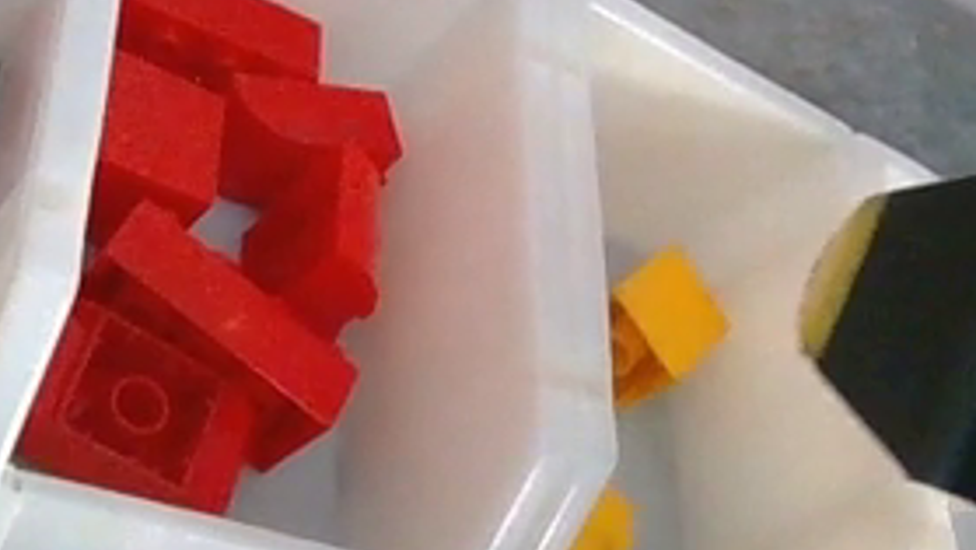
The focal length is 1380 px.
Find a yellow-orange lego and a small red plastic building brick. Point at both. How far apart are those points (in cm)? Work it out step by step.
Yellow-orange lego: at (666, 320), depth ≈ 39.7 cm
Small red plastic building brick: at (176, 285), depth ≈ 30.0 cm
Gap across the image ≈ 12.3 cm
Depth gap = 39.7 - 30.0 = 9.7 cm
Distance = √(gap across the image² + depth gap²) = √(12.3² + 9.7²) = 15.7 cm
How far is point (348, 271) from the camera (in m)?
0.317
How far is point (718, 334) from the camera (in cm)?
40.8
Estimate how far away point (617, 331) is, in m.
0.392
